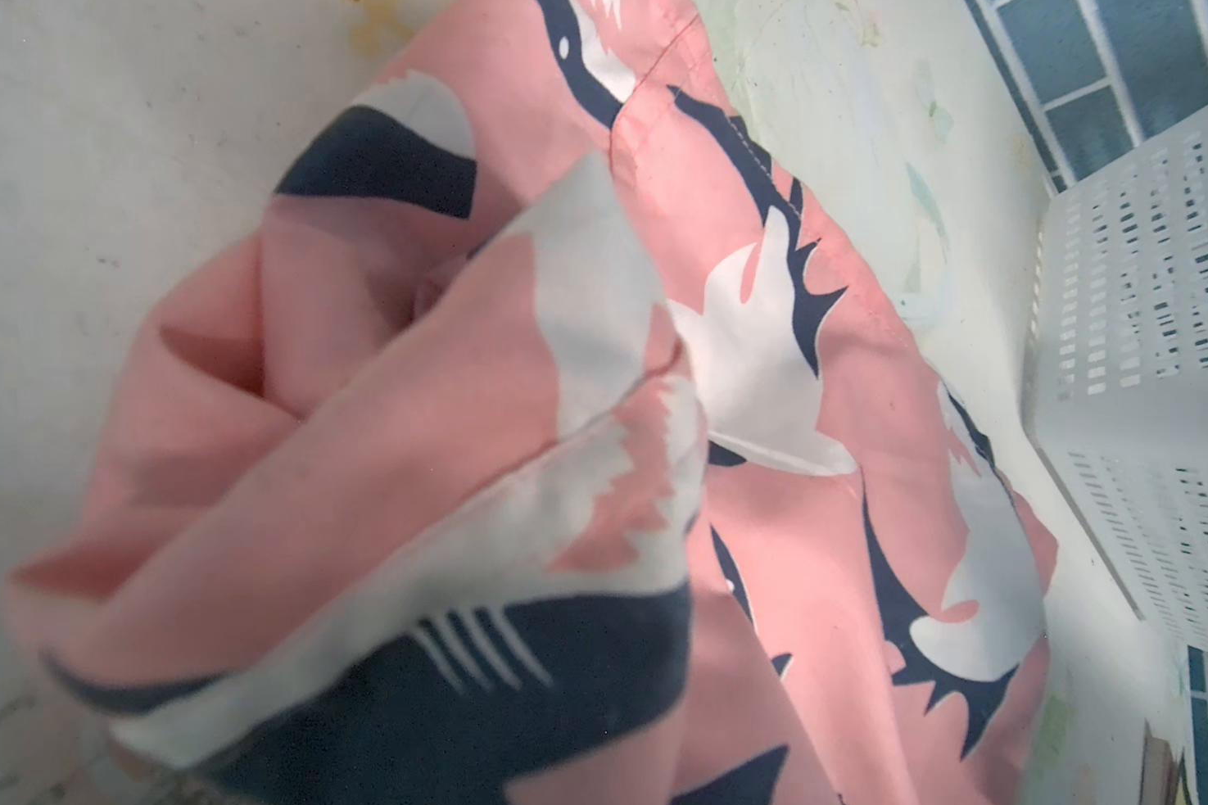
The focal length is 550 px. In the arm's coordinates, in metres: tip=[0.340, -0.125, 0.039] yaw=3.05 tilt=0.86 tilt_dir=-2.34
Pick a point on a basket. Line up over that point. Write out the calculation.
Basket: pixel (1182, 389)
Spot straight below the gripper: (476, 650)
Gap right in the picture ≈ 0.336 m
Gap up in the picture ≈ 0.073 m
Picture right, in the arm's axes = (cos(yaw), sin(yaw)) = (cos(3.05), sin(3.05)) = (-0.996, 0.091)
Picture up, in the arm's axes = (-sin(yaw), cos(yaw)) = (-0.091, -0.996)
Move = gap right × picture right + gap up × picture up = 0.336 × (-0.996, 0.091) + 0.073 × (-0.091, -0.996) = (-0.341, -0.042) m
Target = tip + move = (0.340, -0.125) + (-0.341, -0.042) = (-0.001, -0.167) m
Length of the move = √((-0.341)² + (-0.042)²) = 0.344 m
Already lined up (within 0.02 m)? 0.344 ≥ 0.02, so no
